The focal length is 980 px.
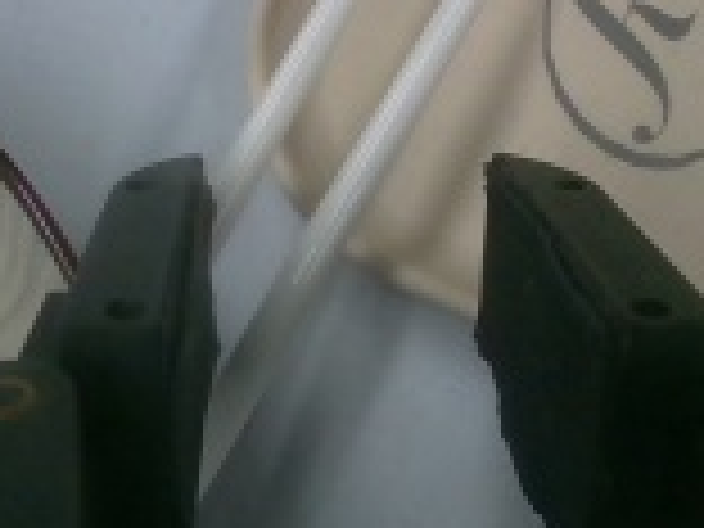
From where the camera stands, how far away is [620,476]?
0.074 m

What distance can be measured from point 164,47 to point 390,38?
0.121 feet

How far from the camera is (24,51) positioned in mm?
156

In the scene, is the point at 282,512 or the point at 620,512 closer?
the point at 620,512

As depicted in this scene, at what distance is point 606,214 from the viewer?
3.53 inches

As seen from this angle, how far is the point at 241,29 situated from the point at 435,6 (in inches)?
1.22

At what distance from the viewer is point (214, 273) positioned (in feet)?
0.483

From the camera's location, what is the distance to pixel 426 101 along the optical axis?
14.4 cm

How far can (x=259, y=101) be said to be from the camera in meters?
0.139

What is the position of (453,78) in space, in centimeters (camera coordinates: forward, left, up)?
(14.4, -1.5, 2.7)

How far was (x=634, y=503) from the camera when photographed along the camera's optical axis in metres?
0.074

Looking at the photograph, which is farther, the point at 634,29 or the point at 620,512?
the point at 634,29

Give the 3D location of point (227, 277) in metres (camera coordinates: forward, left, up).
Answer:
(0.147, 0.019, -0.002)

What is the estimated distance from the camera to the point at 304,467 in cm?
14.5

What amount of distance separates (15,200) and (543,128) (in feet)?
0.244

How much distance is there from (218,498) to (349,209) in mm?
47

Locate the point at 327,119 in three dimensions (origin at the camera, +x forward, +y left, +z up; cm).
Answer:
(14.3, 0.4, 2.1)

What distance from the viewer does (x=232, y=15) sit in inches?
6.03

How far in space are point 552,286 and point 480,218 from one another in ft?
0.187
